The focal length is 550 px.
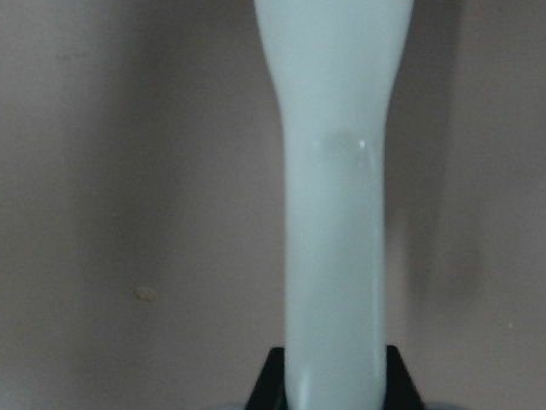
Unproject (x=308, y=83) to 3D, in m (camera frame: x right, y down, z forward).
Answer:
(0.008, -0.029, 0.130)

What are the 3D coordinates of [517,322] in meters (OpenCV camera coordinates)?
(0.100, 0.048, 0.226)

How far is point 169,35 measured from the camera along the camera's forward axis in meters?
0.196

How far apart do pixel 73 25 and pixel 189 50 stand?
0.138 feet

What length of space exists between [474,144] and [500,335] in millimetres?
84

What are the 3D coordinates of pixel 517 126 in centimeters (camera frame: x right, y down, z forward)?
(8.9, -2.9, 19.6)

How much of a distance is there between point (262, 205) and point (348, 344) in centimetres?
9.6

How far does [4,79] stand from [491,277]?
0.202 metres

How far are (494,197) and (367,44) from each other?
107mm

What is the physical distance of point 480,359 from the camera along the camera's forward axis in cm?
23.3

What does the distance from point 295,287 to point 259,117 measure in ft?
0.291

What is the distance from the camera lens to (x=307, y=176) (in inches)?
5.14

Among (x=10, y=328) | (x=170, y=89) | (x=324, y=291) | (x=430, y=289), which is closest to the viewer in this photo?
(x=324, y=291)

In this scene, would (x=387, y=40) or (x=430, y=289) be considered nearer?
(x=387, y=40)

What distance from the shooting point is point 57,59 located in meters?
0.203

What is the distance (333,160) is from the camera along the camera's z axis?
12.9 centimetres

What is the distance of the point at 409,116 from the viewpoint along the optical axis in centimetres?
19.8

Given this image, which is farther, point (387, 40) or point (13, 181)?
point (13, 181)

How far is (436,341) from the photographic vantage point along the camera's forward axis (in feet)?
0.762

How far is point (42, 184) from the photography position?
0.728 ft

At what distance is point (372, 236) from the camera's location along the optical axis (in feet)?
0.430

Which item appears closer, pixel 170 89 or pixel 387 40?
pixel 387 40

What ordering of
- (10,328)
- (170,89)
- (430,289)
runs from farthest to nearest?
(10,328), (430,289), (170,89)
